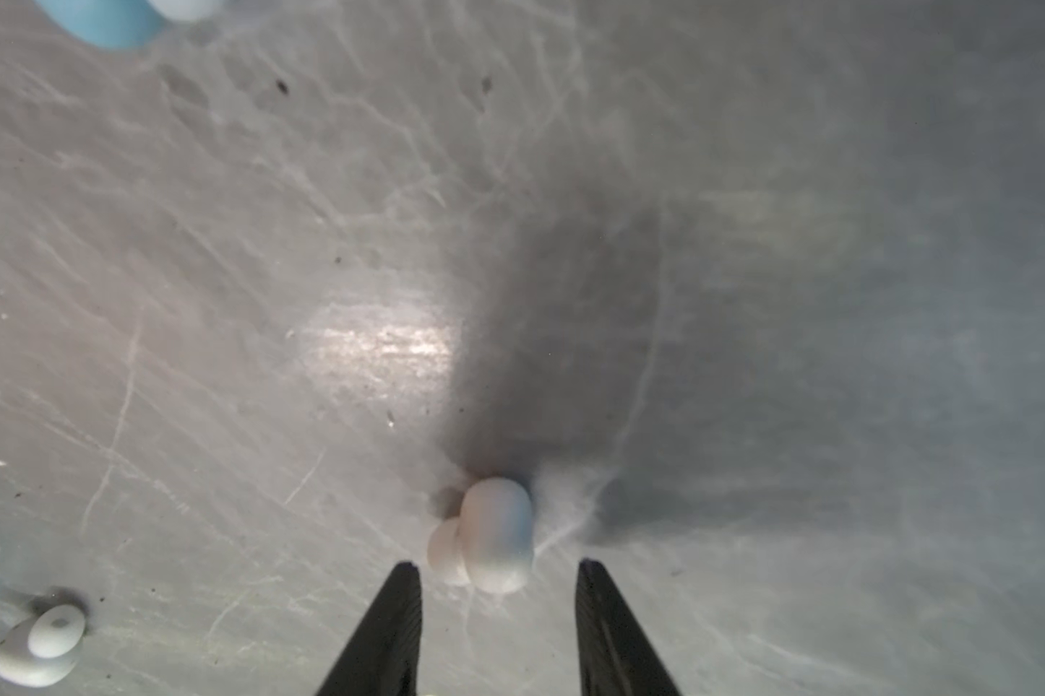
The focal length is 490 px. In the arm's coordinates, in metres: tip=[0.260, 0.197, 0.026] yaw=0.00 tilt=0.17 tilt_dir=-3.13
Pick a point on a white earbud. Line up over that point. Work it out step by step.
White earbud: pixel (489, 534)
Where the gripper would land: (492, 585)
Gap right in the picture ≈ -0.001 m
Gap up in the picture ≈ 0.012 m
Picture right, in the arm's axes = (cos(yaw), sin(yaw)) = (cos(0.00), sin(0.00)) = (1.000, 0.000)
Picture up, in the arm's axes = (-sin(yaw), cos(yaw)) = (0.000, 1.000)
Move = gap right * picture right + gap up * picture up = -0.001 * (1.000, 0.000) + 0.012 * (0.000, 1.000) = (-0.001, 0.012) m
New position = tip + move = (0.260, 0.197) + (-0.001, 0.012) = (0.259, 0.209) m
Distance to move = sqrt((-0.001)^2 + 0.012^2) = 0.012 m
Lined up before moving (within 0.02 m)? 0.012 < 0.02, so yes
